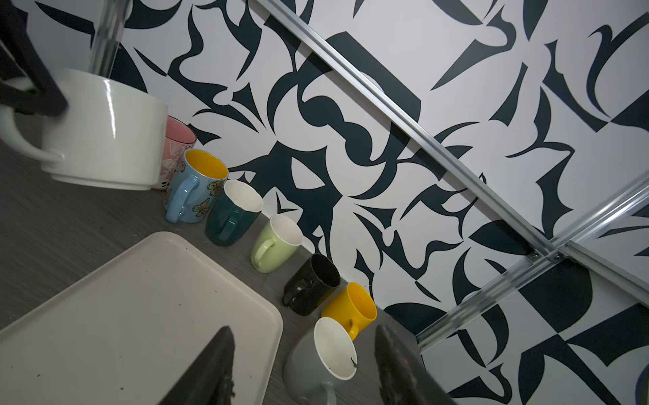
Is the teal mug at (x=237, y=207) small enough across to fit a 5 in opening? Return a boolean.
True
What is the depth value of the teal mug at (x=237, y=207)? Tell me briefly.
The range from the camera to the teal mug at (x=237, y=207) is 16.0 in.
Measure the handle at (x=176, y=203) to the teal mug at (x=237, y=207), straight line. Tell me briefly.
The Euclidean distance from the handle at (x=176, y=203) to the teal mug at (x=237, y=207) measures 3.7 in.
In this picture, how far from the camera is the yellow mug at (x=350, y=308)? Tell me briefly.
The z-distance from the camera to the yellow mug at (x=350, y=308) is 17.4 in.
